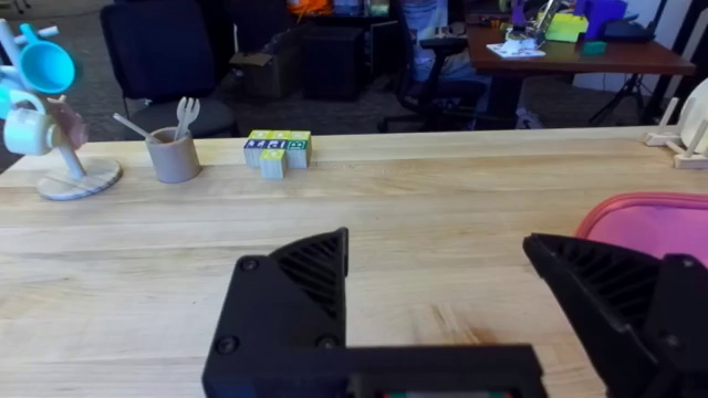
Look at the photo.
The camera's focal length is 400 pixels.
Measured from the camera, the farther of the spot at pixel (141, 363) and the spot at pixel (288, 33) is the spot at pixel (288, 33).
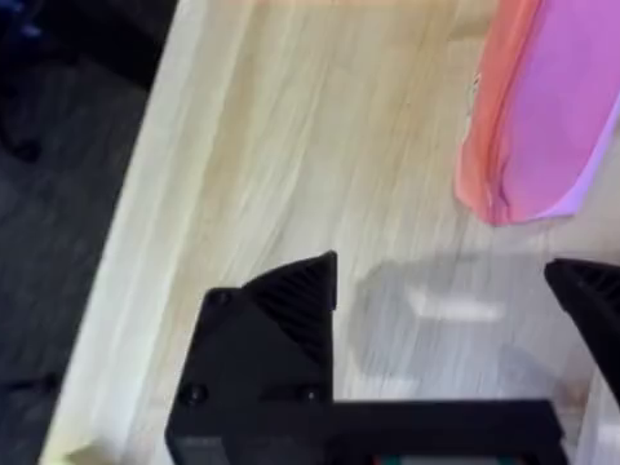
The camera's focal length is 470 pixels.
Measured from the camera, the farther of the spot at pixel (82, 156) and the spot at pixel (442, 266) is the spot at pixel (82, 156).
